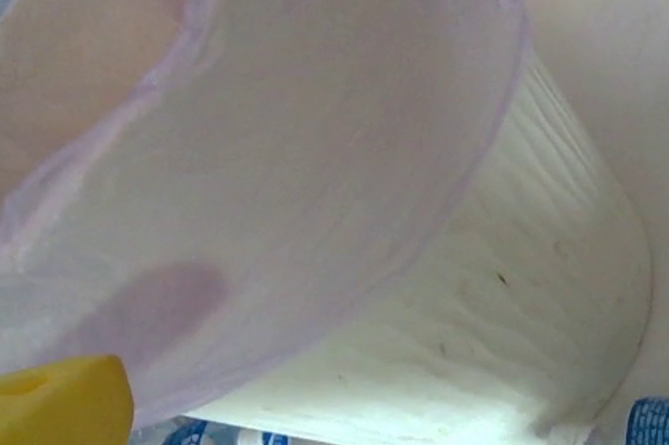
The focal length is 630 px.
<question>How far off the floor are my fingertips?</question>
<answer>0.261m.</answer>
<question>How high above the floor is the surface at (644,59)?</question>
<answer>0.000m.</answer>
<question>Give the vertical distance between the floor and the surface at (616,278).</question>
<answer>0.054m.</answer>
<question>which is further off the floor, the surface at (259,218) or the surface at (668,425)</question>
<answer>The surface at (259,218).</answer>
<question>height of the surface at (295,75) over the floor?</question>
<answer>0.275m.</answer>
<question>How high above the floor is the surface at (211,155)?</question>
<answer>0.281m.</answer>
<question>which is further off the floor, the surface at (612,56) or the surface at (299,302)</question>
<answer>The surface at (299,302).</answer>
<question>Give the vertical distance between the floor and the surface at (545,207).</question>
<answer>0.143m.</answer>
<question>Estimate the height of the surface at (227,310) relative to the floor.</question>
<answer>0.248m.</answer>
